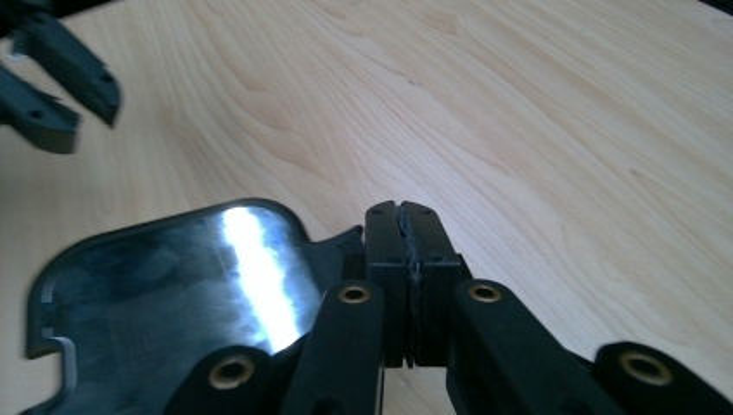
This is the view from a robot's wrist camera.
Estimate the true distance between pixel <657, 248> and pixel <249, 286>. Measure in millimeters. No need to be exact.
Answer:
223
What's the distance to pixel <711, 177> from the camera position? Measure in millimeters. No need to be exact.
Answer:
223
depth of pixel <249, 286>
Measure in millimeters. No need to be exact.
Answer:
207
